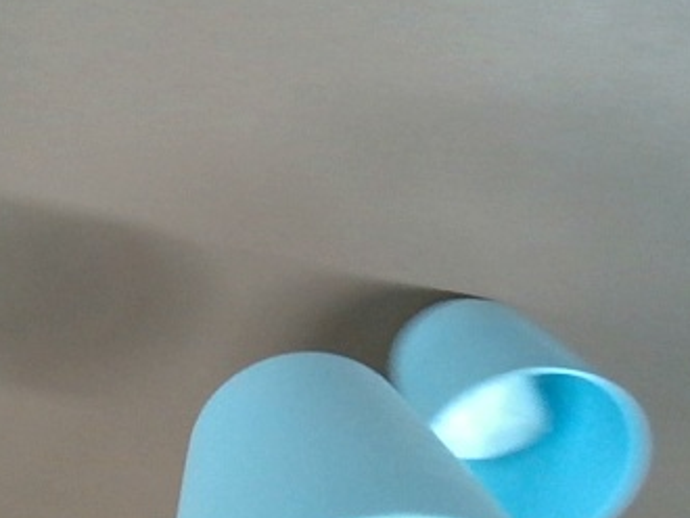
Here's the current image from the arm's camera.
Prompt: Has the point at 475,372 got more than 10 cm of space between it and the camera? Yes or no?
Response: yes

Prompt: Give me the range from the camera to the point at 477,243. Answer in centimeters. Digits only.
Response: 33.6

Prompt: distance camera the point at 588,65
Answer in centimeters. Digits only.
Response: 31.8

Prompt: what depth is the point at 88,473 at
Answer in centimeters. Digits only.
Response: 34.4

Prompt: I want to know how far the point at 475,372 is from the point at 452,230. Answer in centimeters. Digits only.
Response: 7.1

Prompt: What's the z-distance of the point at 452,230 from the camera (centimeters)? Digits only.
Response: 33.2

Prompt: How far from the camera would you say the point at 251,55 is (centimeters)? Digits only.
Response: 29.7

